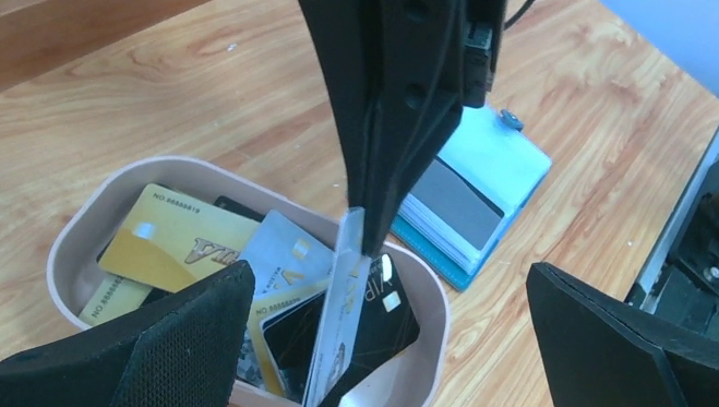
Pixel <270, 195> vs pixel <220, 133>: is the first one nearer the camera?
Yes.

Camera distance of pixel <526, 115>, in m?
About 0.444 meters.

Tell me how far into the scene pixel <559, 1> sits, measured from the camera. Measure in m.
About 0.601 meters.

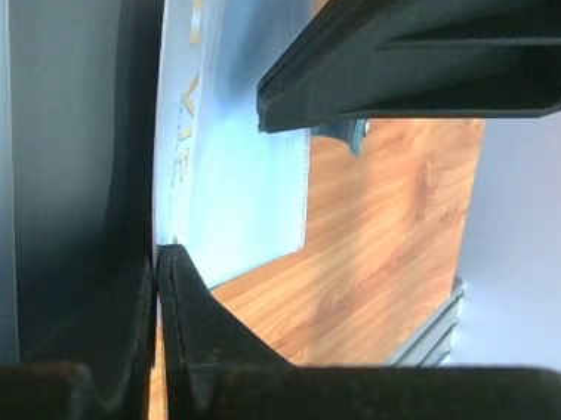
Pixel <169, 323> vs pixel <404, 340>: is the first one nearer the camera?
Yes.

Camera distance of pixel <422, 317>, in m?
About 0.516 meters.

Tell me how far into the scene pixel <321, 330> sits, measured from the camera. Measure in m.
About 0.319 meters.

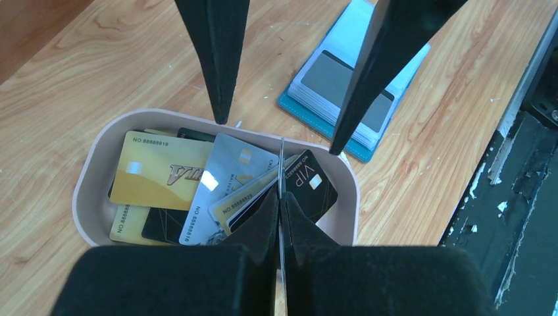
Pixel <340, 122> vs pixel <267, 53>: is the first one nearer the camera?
Yes.

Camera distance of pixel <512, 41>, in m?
About 0.358 meters.

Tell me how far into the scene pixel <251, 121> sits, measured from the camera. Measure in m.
About 0.259 meters.

